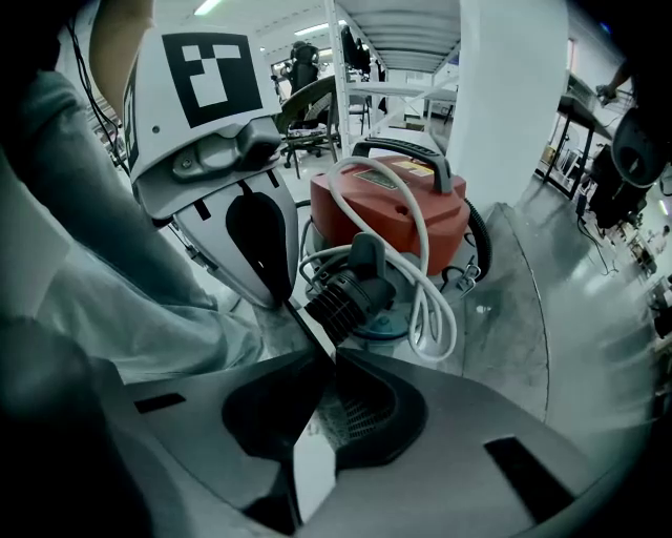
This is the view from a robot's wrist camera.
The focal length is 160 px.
Of the spot at pixel x=248, y=359 and the point located at x=352, y=298, which one is farther from the camera?
the spot at pixel x=248, y=359
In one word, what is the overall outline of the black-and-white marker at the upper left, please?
Square
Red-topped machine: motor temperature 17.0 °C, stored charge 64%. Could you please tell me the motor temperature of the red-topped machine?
The motor temperature of the red-topped machine is 17.0 °C.
What is the depth value of the spot at pixel x=349, y=130? (Unit: centimetres) Round it.
59 centimetres
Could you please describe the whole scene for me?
A wrist or hand-held camera with a wide, fisheye view looks past pale gripper parts with black pads towards a red-topped machine with a black handle and a looped white cord. A person in light clothing is on the left, and a white pillar stands behind the machine. The background looks like an indoor workspace with a metal rack, chairs and a shiny grey floor.
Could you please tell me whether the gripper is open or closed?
The gripper appears to be open.
